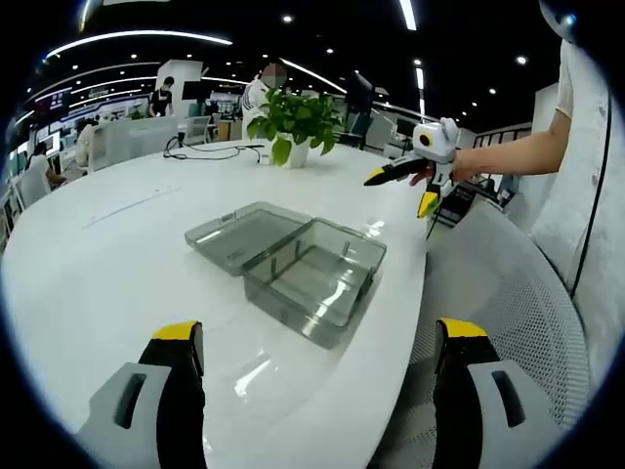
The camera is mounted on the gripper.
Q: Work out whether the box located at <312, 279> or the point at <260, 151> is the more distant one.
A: the point at <260, 151>
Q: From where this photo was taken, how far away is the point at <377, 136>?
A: approximately 195.5 inches
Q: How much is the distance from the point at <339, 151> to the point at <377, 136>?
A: approximately 173.8 inches
